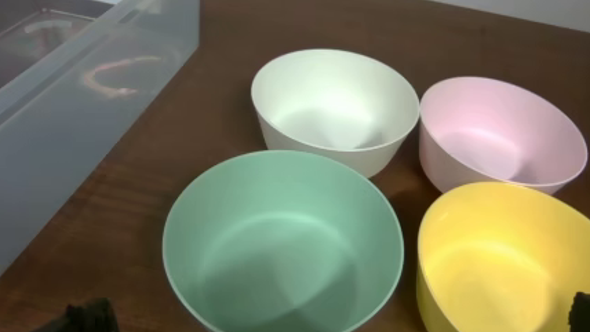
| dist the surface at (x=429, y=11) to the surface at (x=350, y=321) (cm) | 43.0 |
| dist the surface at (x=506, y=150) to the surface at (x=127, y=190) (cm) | 28.9 |
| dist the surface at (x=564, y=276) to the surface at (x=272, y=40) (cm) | 33.2 |
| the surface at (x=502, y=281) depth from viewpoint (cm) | 26.4 |
